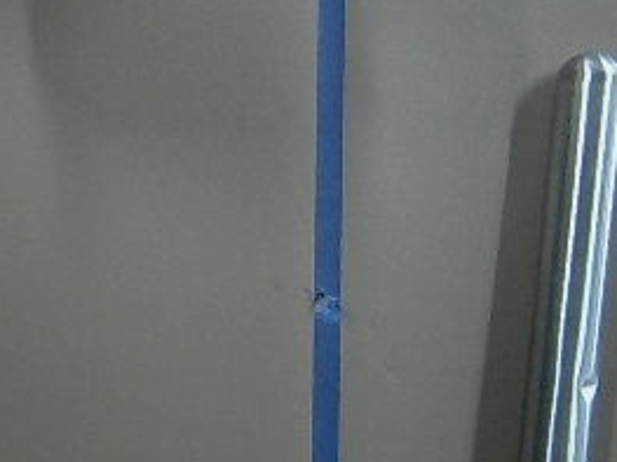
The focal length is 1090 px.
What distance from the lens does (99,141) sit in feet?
1.287

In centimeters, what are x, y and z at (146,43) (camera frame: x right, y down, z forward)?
(-5.9, -6.9, 39.4)

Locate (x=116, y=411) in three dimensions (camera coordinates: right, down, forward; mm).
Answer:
(-70, 66, 398)

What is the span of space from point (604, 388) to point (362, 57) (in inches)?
5.97

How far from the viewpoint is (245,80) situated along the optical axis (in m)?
0.400

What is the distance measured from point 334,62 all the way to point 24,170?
4.75 inches

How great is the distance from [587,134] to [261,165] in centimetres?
11.6

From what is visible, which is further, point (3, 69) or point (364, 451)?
point (364, 451)

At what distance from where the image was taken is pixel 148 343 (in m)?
0.399

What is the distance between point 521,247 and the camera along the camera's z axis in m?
0.420

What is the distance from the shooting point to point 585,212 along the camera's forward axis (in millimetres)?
409

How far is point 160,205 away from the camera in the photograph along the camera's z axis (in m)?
0.397

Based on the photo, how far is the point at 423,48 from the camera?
41.0cm

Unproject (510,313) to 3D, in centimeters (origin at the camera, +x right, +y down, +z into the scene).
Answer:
(7.3, 3.0, 42.0)

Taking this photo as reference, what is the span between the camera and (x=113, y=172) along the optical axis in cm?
39.4

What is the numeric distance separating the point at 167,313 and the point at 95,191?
52 millimetres

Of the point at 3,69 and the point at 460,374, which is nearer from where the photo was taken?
the point at 3,69

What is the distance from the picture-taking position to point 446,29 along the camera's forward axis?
0.411 metres

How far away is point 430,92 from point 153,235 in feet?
0.377

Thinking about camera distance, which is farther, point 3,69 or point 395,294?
point 395,294

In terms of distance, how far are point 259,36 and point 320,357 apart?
0.120m
